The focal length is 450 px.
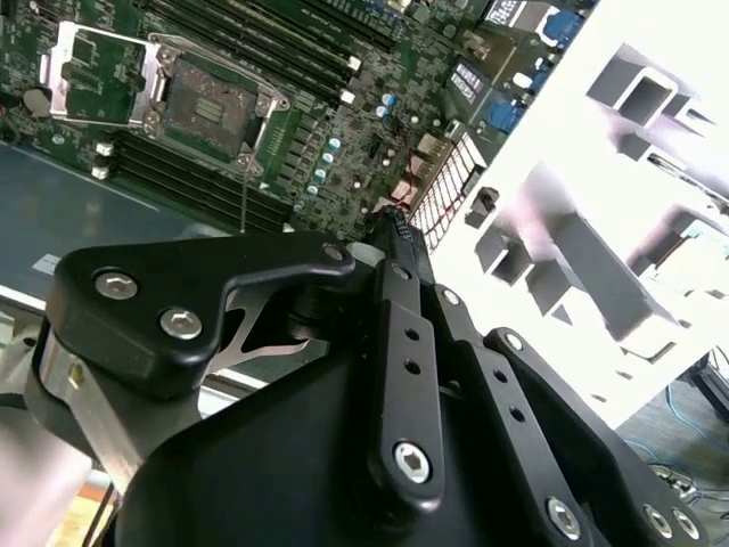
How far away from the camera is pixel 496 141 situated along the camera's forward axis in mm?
218

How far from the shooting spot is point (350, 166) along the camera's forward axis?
34.8 centimetres

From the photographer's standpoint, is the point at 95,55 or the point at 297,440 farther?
the point at 95,55

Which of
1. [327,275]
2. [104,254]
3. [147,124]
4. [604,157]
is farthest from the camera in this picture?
[604,157]

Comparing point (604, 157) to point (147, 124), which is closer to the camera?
point (147, 124)

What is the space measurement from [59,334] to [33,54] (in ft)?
1.12

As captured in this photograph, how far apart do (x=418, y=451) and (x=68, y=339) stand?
59 millimetres

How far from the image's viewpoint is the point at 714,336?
0.45 metres

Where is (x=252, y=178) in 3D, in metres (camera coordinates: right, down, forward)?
(-0.087, -0.072, 0.355)

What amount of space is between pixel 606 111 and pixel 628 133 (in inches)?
1.05

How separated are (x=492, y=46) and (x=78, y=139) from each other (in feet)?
1.01

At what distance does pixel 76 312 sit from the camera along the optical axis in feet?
0.23

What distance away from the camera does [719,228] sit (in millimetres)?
379

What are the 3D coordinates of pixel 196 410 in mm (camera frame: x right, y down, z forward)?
(-28, 24, 75)

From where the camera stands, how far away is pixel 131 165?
1.146 ft

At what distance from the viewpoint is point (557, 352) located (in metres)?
0.47

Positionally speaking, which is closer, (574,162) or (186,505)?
(186,505)

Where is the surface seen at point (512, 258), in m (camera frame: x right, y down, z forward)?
(0.126, -0.010, 0.380)

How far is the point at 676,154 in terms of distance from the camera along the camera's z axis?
1.139ft

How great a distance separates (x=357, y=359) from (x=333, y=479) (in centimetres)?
2.9

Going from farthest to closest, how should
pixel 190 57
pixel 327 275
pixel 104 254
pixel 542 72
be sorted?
pixel 190 57 → pixel 542 72 → pixel 327 275 → pixel 104 254

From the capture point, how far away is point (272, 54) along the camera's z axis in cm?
30.6

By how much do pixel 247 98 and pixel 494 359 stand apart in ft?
0.93
